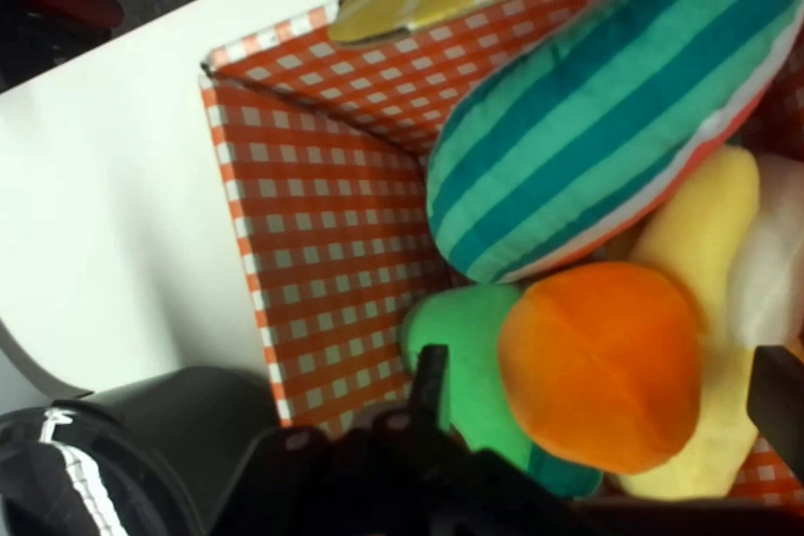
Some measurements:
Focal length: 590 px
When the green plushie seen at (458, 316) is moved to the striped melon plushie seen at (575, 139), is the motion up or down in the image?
Up
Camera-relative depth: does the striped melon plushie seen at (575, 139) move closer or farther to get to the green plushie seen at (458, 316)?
Farther
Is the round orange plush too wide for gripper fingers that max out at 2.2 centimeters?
Yep
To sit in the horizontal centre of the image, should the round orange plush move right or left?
Left
